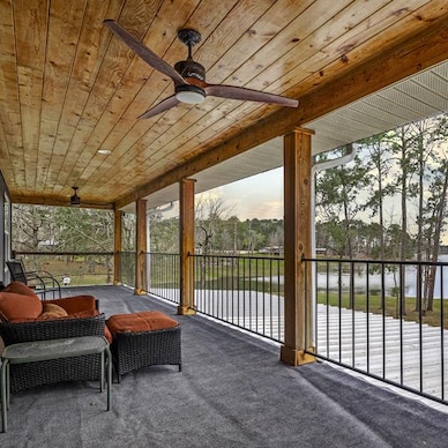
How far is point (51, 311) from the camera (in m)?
3.043
